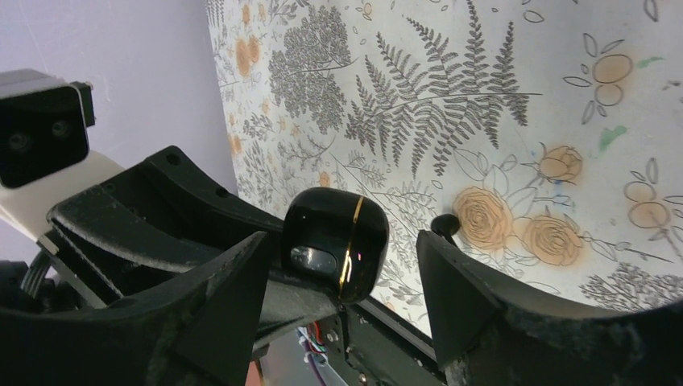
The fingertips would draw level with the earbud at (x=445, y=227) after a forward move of 4 cm.
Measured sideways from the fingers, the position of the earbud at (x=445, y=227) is 6 cm right.
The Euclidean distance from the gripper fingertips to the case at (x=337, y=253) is 1 cm.
